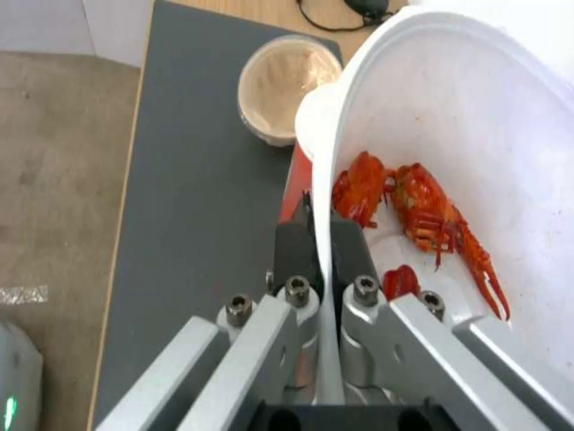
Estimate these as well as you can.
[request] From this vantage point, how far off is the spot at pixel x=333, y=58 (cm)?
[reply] 53.3 cm
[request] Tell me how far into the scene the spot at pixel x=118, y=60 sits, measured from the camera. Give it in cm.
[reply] 142.7 cm
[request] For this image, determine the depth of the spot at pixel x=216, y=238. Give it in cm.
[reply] 41.5 cm
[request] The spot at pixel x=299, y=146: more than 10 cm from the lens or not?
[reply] Yep
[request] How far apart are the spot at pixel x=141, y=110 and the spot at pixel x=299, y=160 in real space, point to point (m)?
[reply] 0.299 m
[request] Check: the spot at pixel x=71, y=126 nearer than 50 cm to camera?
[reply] Nope
